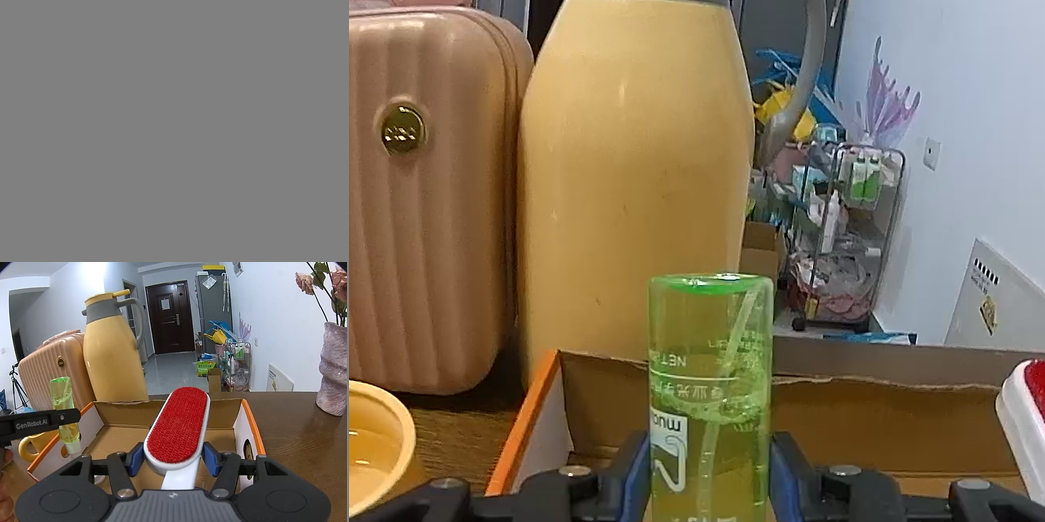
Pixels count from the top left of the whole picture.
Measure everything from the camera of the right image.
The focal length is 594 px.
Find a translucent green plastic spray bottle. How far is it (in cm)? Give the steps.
Position in the image: (709, 429)
Endpoints: (648, 438), (769, 438)
Apparent size = 769 - 648 = 121 px
Real size ≈ 2.9 cm
Depth = focal length × real size / apparent size = 594 × 2.9 / 121 = 14.2 cm
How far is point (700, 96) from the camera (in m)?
0.292
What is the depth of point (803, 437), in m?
0.323
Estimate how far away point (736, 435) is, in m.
0.135
